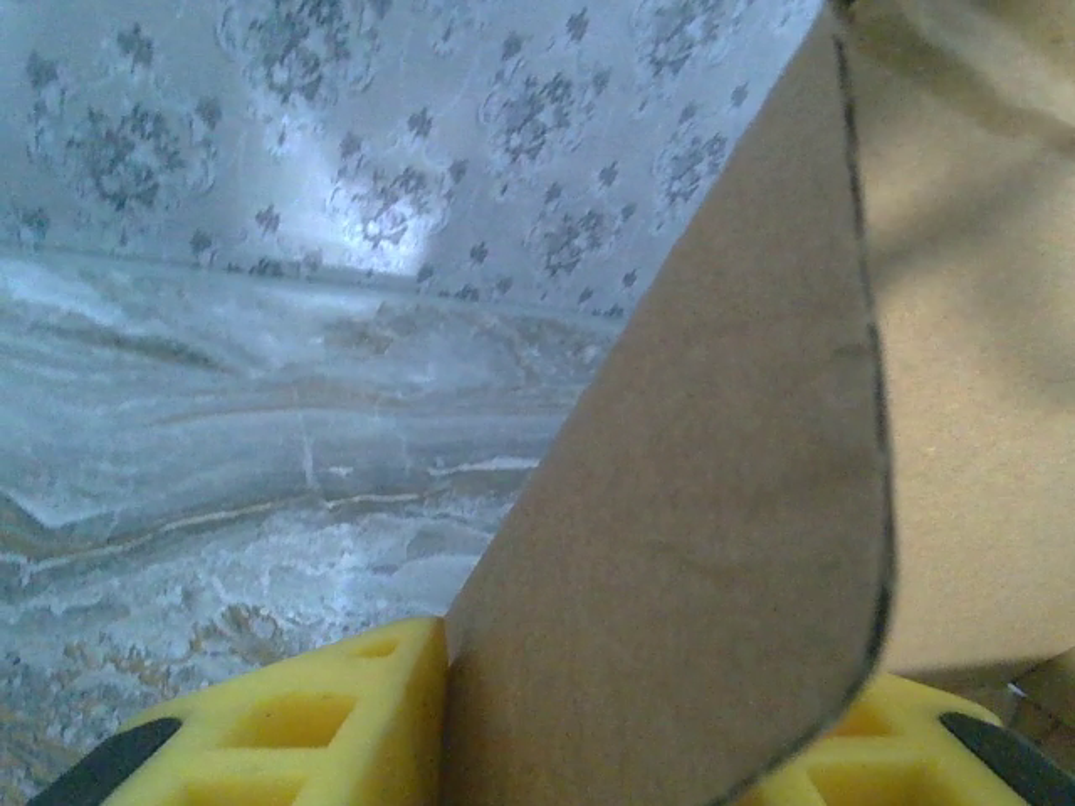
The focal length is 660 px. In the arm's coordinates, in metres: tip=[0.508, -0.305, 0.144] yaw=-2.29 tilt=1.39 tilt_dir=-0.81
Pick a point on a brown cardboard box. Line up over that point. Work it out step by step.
Brown cardboard box: pixel (669, 617)
Where the gripper would land: below the image
Gap right in the image ≈ -0.010 m
Gap up in the image ≈ -0.022 m, ignoring height (the point only appears above the landing spot because of the viewpoint)
Image right, in the arm's axes = (cos(yaw), sin(yaw)) = (cos(-2.29), sin(-2.29)) = (-0.659, -0.752)
Image up, in the arm's axes = (-sin(yaw), cos(yaw)) = (0.752, -0.659)
Move = gap right × image right + gap up × image up = -0.010 × (-0.659, -0.752) + (-0.022) × (0.752, -0.659) = (-0.010, 0.022) m
Goal = tip + move = (0.508, -0.305) + (-0.010, 0.022) = (0.498, -0.283) m
Distance to move = √((-0.010)² + 0.022²) = 0.024 m
Lined up already (within 0.02 m)? 0.024 ≥ 0.02, so no
